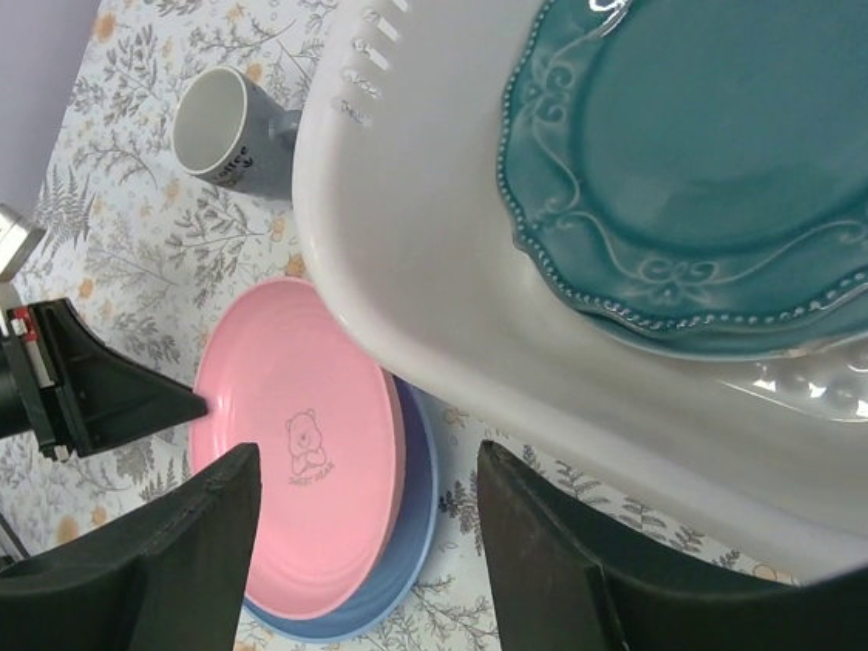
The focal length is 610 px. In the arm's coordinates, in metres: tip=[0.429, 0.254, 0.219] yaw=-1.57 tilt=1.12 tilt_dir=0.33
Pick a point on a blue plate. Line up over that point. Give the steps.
Blue plate: at (413, 524)
Spot straight below the gripper: (588, 463)
Gap right in the picture ≈ -0.100 m
Gap up in the picture ≈ -0.035 m
Picture right, in the arm's axes = (cos(yaw), sin(yaw)) = (cos(-1.57), sin(-1.57)) = (0.001, -1.000)
Picture up, in the arm's axes = (-sin(yaw), cos(yaw)) = (1.000, 0.001)
Move = gap right × picture right + gap up × picture up = -0.100 × (0.001, -1.000) + (-0.035) × (1.000, 0.001) = (-0.035, 0.100) m
New position = tip + move = (0.429, 0.254) + (-0.035, 0.100) = (0.394, 0.354) m
Distance to move = √((-0.035)² + 0.100²) = 0.106 m
Already lined up (within 0.02 m)? 0.106 ≥ 0.02, so no
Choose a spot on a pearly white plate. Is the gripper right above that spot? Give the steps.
Pearly white plate: at (806, 379)
Spot straight below the gripper: (588, 463)
Gap right in the picture ≈ 0.096 m
Gap up in the picture ≈ 0.034 m
Picture right, in the arm's axes = (cos(yaw), sin(yaw)) = (cos(-1.57), sin(-1.57)) = (0.001, -1.000)
Picture up, in the arm's axes = (-sin(yaw), cos(yaw)) = (1.000, 0.001)
Move = gap right × picture right + gap up × picture up = 0.096 × (0.001, -1.000) + 0.034 × (1.000, 0.001) = (0.034, -0.096) m
New position = tip + move = (0.429, 0.254) + (0.034, -0.096) = (0.463, 0.158) m
Distance to move = √(0.034² + (-0.096)²) = 0.102 m
Lined up (within 0.02 m)? 0.102 ≥ 0.02, so no
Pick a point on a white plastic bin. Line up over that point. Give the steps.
White plastic bin: at (436, 263)
Spot straight below the gripper: (588, 463)
Gap right in the picture ≈ -0.043 m
Gap up in the picture ≈ 0.091 m
Picture right, in the arm's axes = (cos(yaw), sin(yaw)) = (cos(-1.57), sin(-1.57)) = (0.001, -1.000)
Picture up, in the arm's axes = (-sin(yaw), cos(yaw)) = (1.000, 0.001)
Move = gap right × picture right + gap up × picture up = -0.043 × (0.001, -1.000) + 0.091 × (1.000, 0.001) = (0.091, 0.043) m
New position = tip + move = (0.429, 0.254) + (0.091, 0.043) = (0.520, 0.297) m
Distance to move = √(0.091² + 0.043²) = 0.101 m
Already lined up (within 0.02 m)? 0.101 ≥ 0.02, so no
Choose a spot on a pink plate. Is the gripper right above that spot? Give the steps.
Pink plate: at (306, 450)
Spot straight below the gripper: (588, 463)
Gap right in the picture ≈ -0.165 m
Gap up in the picture ≈ 0.009 m
Picture right, in the arm's axes = (cos(yaw), sin(yaw)) = (cos(-1.57), sin(-1.57)) = (0.001, -1.000)
Picture up, in the arm's axes = (-sin(yaw), cos(yaw)) = (1.000, 0.001)
Move = gap right × picture right + gap up × picture up = -0.165 × (0.001, -1.000) + 0.009 × (1.000, 0.001) = (0.009, 0.165) m
New position = tip + move = (0.429, 0.254) + (0.009, 0.165) = (0.438, 0.419) m
Distance to move = √(0.009² + 0.165²) = 0.165 m
Lined up (within 0.02 m)? 0.165 ≥ 0.02, so no
